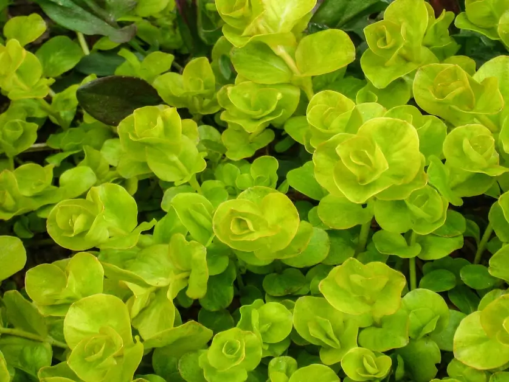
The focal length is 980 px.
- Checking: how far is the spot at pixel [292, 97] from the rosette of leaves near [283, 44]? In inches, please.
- 0.6 inches
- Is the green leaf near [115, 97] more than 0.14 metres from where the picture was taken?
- yes
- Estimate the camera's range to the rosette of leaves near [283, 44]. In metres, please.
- 0.267 metres
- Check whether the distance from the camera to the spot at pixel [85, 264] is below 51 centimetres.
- yes
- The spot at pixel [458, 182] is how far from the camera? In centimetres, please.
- 24.2 centimetres
